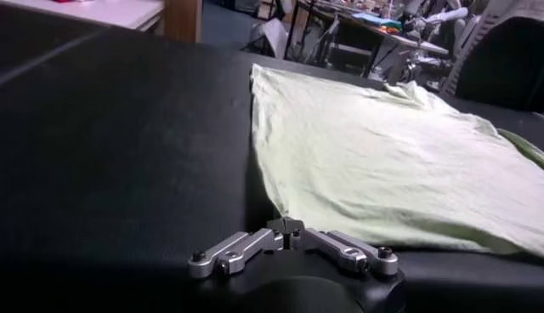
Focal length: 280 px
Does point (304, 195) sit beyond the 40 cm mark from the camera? No
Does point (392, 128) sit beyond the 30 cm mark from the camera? Yes
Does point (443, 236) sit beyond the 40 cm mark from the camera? No
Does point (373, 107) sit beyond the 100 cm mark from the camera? No
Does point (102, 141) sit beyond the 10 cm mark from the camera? Yes
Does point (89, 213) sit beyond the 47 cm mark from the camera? No
